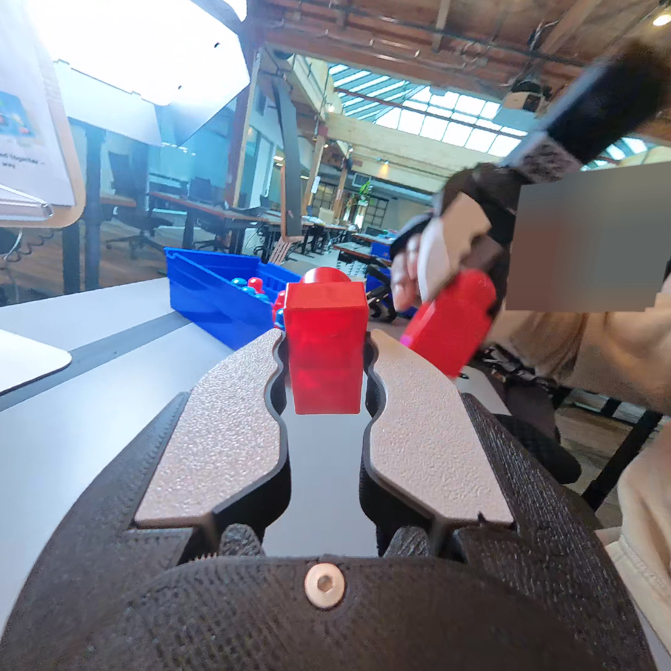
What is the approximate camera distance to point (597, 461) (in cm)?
208.9

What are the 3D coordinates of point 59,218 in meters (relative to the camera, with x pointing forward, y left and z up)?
(0.351, 0.289, 0.121)

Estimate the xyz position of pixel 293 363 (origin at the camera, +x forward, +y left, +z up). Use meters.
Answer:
(0.140, 0.018, -0.012)

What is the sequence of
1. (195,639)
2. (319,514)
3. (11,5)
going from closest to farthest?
(195,639), (319,514), (11,5)

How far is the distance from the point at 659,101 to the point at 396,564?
0.866ft

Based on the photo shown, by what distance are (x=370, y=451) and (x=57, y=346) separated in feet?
1.524

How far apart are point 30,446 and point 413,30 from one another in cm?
575.7

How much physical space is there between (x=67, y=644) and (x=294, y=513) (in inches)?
9.50

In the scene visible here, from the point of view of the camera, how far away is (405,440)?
0.078 metres

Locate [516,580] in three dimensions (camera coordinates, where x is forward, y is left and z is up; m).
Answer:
(0.053, -0.029, -0.040)

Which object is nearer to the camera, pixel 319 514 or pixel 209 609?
pixel 209 609

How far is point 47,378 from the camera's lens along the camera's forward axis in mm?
332

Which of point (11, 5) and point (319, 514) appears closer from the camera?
point (319, 514)

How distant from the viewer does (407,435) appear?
3.14 inches

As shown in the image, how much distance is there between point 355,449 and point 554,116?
0.319m

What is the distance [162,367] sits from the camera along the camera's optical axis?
0.412m

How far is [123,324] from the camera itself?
0.493 m

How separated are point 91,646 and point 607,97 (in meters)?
0.294

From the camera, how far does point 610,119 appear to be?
20.4 centimetres

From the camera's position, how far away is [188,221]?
10.581 ft

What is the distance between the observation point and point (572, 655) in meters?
0.042

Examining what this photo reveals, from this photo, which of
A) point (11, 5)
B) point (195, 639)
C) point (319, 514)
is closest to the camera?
point (195, 639)
